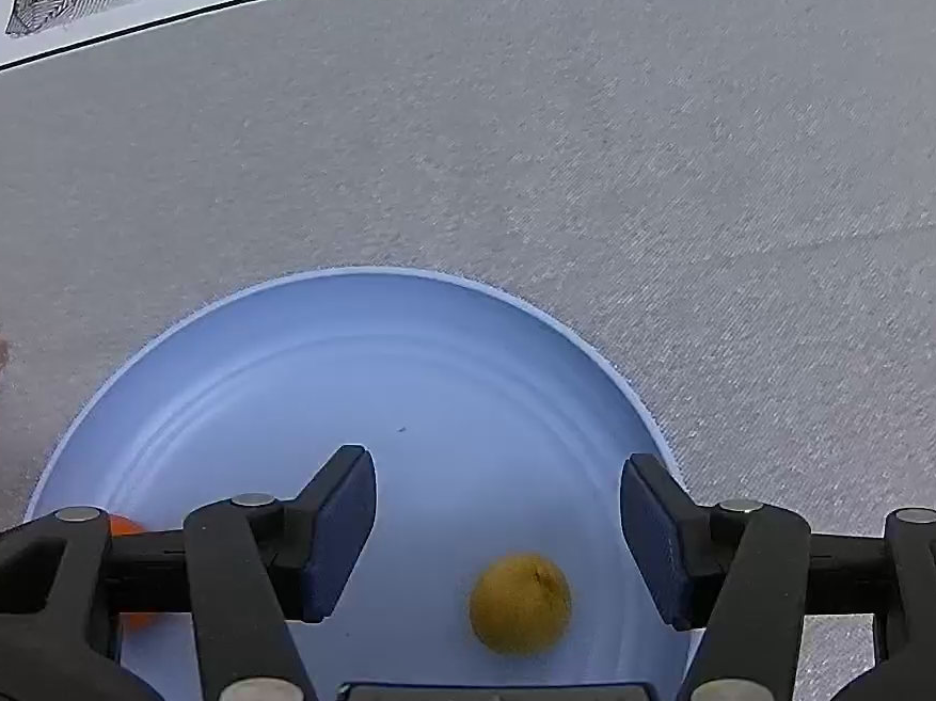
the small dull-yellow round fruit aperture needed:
2.7 cm
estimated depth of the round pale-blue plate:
25.0 cm
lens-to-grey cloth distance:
26.5 cm
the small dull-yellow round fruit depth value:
18.8 cm
